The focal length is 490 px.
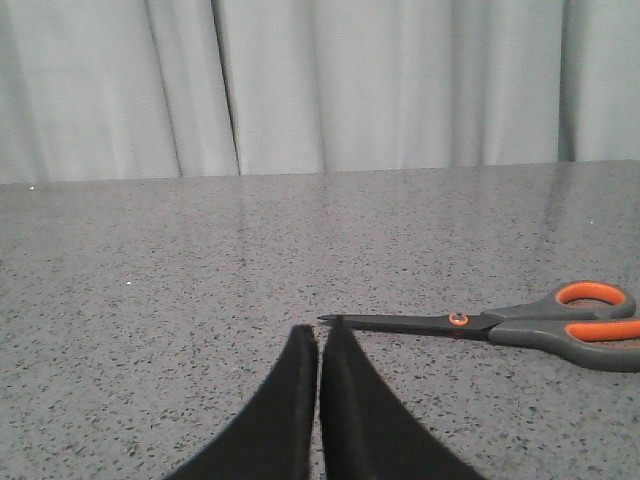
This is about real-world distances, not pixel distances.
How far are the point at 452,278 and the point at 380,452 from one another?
292 millimetres

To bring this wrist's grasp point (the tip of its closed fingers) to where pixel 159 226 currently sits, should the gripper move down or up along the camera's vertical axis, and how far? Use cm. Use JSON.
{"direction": "up", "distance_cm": 2.7}

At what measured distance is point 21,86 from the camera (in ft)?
1.851

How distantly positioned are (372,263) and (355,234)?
5.8cm

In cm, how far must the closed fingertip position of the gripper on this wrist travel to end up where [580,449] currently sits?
15.5

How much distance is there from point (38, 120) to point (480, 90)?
1.700 ft

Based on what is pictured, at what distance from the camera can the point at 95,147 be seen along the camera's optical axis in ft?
1.928

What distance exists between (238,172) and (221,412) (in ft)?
1.332

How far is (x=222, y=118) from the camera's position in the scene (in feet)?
1.899

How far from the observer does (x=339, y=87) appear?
599mm

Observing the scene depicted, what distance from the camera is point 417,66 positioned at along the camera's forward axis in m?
0.554

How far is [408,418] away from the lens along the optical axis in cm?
7.7

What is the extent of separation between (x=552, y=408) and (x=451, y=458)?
0.194 meters

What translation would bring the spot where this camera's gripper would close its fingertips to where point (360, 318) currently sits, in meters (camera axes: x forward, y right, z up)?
(0.179, 0.024, -0.026)

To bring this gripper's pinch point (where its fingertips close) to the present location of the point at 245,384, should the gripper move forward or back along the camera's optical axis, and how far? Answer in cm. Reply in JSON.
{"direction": "forward", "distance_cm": 13.4}

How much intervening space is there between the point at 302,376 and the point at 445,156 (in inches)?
21.69

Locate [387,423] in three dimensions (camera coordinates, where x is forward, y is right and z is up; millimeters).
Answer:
(75, 10, -31)

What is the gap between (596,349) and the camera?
0.834 ft

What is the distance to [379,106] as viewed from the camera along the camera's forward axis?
590 millimetres

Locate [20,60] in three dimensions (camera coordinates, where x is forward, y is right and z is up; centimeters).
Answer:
(55.2, -33.3, 17.7)

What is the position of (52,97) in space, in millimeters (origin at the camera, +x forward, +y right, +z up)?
(566, -305, 139)

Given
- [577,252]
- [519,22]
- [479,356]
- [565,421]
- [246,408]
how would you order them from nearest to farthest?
[246,408] → [565,421] → [479,356] → [577,252] → [519,22]

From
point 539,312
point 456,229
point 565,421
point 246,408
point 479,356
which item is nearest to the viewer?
point 246,408

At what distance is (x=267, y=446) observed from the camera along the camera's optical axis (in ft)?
0.223

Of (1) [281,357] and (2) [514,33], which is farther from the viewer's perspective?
(2) [514,33]

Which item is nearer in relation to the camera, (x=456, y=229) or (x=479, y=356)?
(x=479, y=356)
